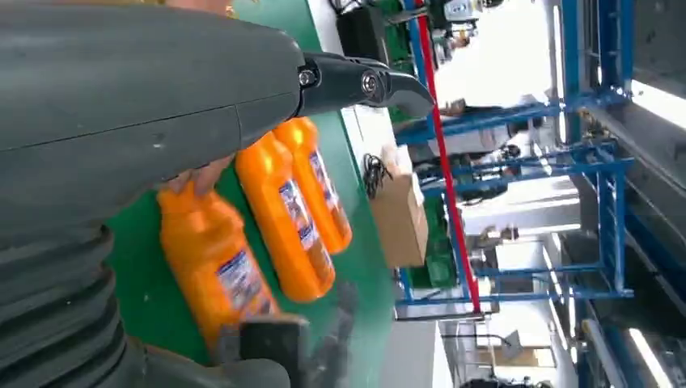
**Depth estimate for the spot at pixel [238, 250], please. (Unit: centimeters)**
36.6 centimeters.

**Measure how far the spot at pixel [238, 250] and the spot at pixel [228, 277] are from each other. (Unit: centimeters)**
2.9 centimeters.

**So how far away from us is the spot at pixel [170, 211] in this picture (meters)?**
0.330 meters.

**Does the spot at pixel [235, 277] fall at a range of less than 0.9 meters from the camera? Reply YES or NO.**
YES.

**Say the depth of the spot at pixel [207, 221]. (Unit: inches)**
13.4 inches.

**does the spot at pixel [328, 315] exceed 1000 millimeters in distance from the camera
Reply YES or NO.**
NO.

